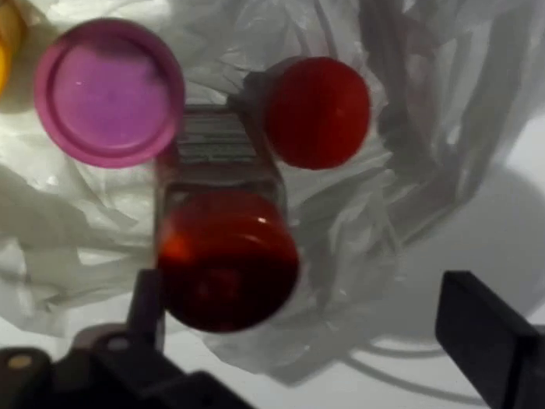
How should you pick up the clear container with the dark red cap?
Grip its sides gently, avoiding the loose plastic.
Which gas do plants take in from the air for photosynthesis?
Carbon dioxide.
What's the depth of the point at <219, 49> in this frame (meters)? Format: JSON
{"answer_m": 0.236}
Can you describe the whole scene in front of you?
Crumpled, see-through plastic is spread over a white surface, with a round pink-topped item, a bright red round item and a clear container with a dark red cap on it. Part of something yellow-orange shows at the left edge. My dark gripper parts reach in from the bottom left and the right, and shadows fall across the surface.
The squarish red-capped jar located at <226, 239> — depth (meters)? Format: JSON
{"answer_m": 0.158}
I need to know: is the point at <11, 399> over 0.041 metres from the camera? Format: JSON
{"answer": true}
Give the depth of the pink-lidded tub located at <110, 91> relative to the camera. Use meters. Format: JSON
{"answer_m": 0.187}
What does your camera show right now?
A few small items with pink and red tops sit on or against crumpled, translucent plastic over a white surface, with dark gripper parts at the bottom and right of the view.
